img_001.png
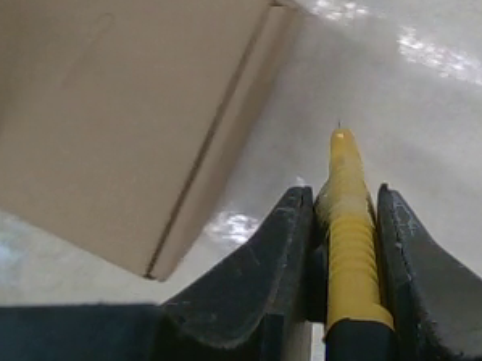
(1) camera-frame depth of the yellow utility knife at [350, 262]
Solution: 10 cm
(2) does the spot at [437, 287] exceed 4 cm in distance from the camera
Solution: yes
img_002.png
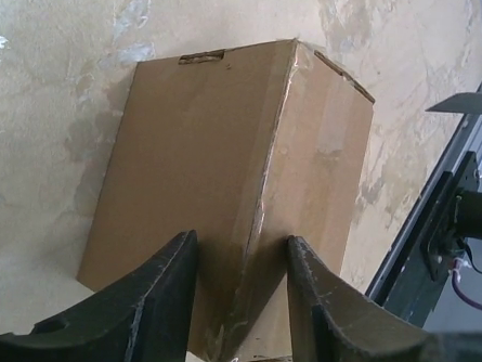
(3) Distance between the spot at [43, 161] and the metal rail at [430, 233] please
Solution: 46 cm
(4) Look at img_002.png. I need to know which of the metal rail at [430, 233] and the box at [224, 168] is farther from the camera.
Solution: the metal rail
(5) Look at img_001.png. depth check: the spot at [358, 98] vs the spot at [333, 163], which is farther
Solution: the spot at [358, 98]
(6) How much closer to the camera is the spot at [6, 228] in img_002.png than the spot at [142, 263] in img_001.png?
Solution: 4 cm
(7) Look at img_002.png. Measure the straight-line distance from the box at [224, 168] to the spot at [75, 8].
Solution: 11 cm
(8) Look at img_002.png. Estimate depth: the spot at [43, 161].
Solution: 19 cm
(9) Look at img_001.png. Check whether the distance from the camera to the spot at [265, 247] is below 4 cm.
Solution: no
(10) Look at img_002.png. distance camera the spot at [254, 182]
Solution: 14 cm
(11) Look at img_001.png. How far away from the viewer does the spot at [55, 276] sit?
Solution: 30 cm
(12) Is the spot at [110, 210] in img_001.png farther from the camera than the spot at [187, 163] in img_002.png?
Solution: yes
